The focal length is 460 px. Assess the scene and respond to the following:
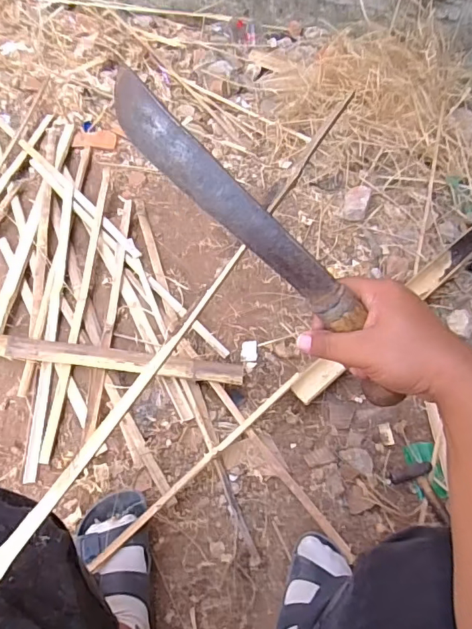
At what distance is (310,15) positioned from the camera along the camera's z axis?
1737 millimetres

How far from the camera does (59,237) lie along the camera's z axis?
1.08m

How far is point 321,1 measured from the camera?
171.0cm

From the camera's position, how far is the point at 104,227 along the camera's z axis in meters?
1.08

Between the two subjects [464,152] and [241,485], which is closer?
[241,485]

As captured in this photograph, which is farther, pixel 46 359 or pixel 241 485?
pixel 46 359

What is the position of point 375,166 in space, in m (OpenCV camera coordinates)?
(0.400, -0.423, 1.317)

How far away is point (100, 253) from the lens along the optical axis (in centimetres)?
107.6

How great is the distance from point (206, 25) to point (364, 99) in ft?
2.77

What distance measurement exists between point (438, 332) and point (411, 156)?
1.14 m

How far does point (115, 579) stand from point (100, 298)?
0.56m

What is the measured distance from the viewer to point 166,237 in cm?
114.6

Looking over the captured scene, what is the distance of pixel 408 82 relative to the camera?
140.3 centimetres

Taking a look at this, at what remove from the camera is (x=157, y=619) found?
0.69 meters

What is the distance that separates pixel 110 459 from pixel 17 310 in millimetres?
389

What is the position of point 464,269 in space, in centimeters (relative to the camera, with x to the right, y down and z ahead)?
(54.4, -10.6, 109.2)

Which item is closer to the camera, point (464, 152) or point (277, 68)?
point (464, 152)

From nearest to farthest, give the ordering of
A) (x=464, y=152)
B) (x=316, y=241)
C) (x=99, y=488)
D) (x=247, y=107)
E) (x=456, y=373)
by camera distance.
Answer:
1. (x=456, y=373)
2. (x=99, y=488)
3. (x=316, y=241)
4. (x=464, y=152)
5. (x=247, y=107)

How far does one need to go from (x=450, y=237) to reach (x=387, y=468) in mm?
621

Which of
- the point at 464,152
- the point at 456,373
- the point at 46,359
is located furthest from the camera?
the point at 464,152

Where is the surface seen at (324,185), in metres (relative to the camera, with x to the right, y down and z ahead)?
(0.256, -0.372, 1.326)

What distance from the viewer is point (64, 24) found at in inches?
63.38

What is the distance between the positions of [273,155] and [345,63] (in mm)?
350
